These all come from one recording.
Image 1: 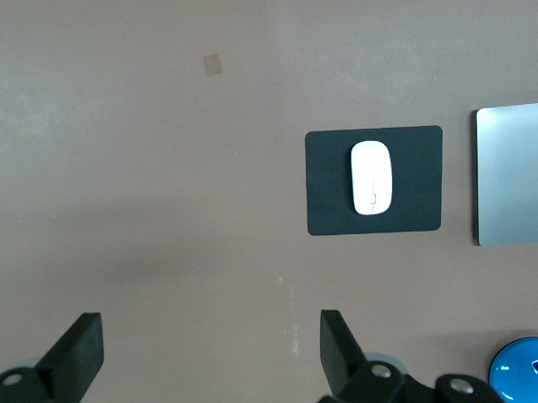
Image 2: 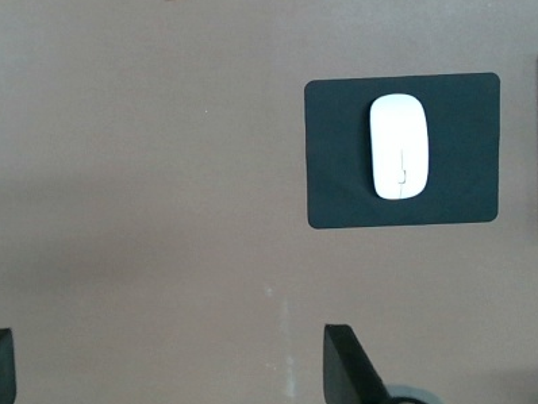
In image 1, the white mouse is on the right.
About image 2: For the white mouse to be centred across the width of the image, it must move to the left.
